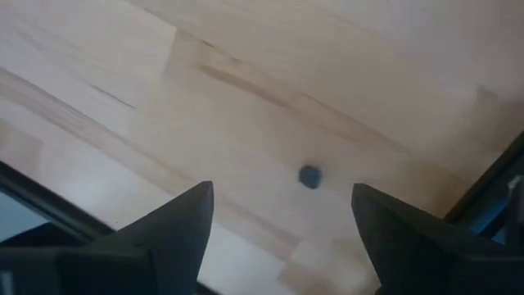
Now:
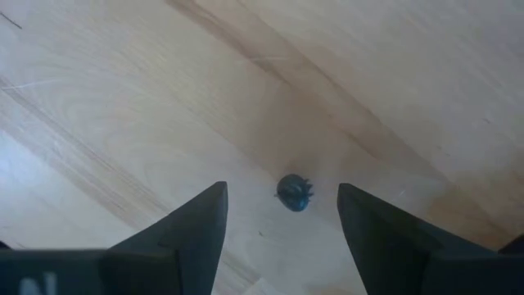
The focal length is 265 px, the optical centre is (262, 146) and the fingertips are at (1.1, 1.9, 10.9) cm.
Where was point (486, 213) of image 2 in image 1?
[446, 170]
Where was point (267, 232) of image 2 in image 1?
[296, 206]
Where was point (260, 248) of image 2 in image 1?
[295, 219]
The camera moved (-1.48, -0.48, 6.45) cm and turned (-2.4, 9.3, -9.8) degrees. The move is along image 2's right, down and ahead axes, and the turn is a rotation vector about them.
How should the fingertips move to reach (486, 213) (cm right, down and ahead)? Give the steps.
Same point in image 1: (446, 170)
Lens distortion: small
With the camera's turn undone = (446, 170) rotated by (2.4, -9.3, 9.8) degrees = (383, 182)
Shift in x = 383 - 486 = -103 px
Pixels from centre = 383 - 262 = 121 px
Depth = (focal length × move right - pixels from centre × move ahead) / shift = (265 × (-1.48) - 121 × 6.45) / (-103) = (-392.2 - 780.45) / (-103) = -1172.65 / (-103) = 11.4 cm
Right of the camera ≈ 9.8 cm
Down from the camera ≈ 2.9 cm
From the fingertips = (right, down, depth) - fingertips = (9.8, 2.9, 11.4) - (1.1, 1.9, 10.9) = (8.7, 1.0, 0.5) cm
Would closing now pinch that exact spot? no
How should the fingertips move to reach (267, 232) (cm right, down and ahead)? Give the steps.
Same point in image 1: (296, 206)
Lens distortion: small
With the camera's turn undone = (296, 206) rotated by (2.4, -9.3, 9.8) degrees = (243, 195)
Shift in y = 195 - 232 = -37 px
Pixels from centre = 195 - 146 = 49 px
Depth = (focal length × move down - pixels from centre × move ahead) / shift = (265 × (-0.48) - 49 × 6.45) / (-37) = (-127.2 - 316.05) / (-37) = -443.25 / (-37) = 12.0 cm
Right of the camera = (x - centre x) × depth / focal length = (267 - 262) × 12.0 / 265 = 0.2 cm
Down from the camera = (y - centre y) × depth / focal length = (232 - 146) × 12.0 / 265 = 3.9 cm
From the fingertips = (right, down, depth) - fingertips = (0.2, 3.9, 12.0) - (1.1, 1.9, 10.9) = (-0.9, 2.0, 1.1) cm
Would closing now pinch that exact spot? no
